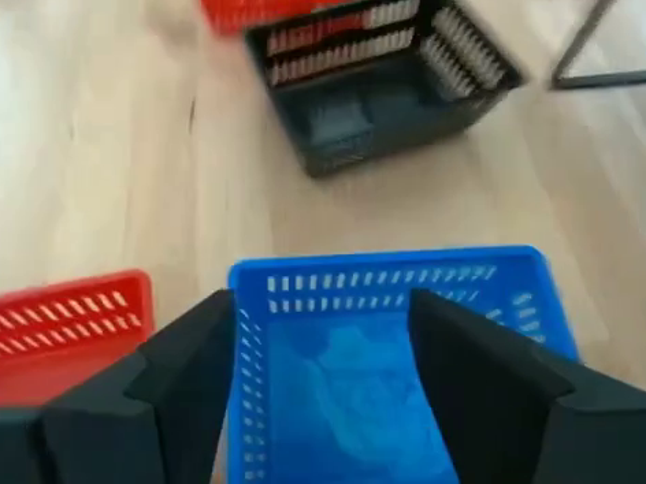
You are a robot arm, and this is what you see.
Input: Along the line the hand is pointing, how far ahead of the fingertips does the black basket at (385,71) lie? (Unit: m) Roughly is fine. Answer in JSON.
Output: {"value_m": 0.26}
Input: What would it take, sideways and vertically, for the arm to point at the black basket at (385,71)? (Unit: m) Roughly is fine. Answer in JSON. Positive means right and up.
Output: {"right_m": 0.06, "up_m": 0.06}
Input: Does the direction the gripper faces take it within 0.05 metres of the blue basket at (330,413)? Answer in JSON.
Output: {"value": false}
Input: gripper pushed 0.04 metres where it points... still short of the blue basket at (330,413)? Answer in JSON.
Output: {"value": true}
